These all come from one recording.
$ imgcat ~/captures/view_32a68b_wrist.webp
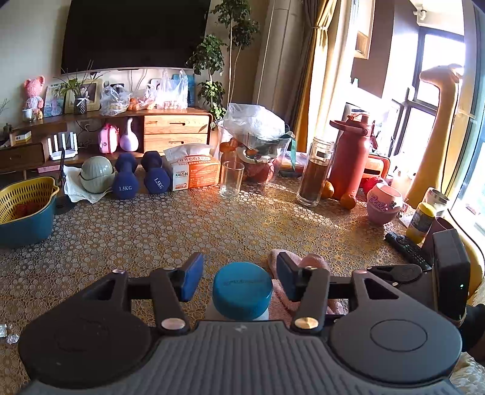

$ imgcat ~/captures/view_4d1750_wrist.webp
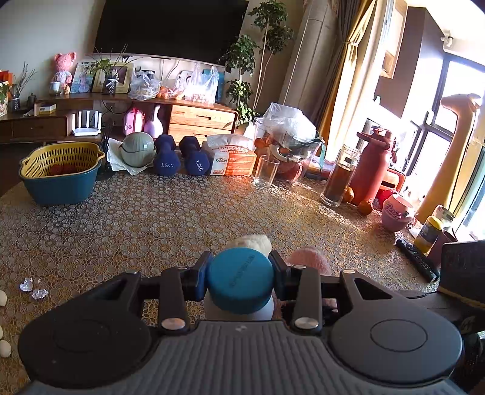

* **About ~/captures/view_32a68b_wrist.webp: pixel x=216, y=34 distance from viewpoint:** 1.5 metres
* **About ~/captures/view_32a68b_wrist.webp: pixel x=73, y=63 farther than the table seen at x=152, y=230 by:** 0.8 metres
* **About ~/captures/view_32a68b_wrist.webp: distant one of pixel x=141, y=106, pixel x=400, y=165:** pixel x=400, y=165
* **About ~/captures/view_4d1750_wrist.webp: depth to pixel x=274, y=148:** 0.7 metres
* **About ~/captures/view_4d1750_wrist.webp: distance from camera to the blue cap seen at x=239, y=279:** 0.1 metres
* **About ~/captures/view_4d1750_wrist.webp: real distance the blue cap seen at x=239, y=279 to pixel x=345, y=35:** 2.0 metres
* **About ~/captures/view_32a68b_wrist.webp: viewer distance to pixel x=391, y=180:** 2.3 metres
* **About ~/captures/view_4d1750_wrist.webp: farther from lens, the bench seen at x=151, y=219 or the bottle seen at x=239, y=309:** the bench
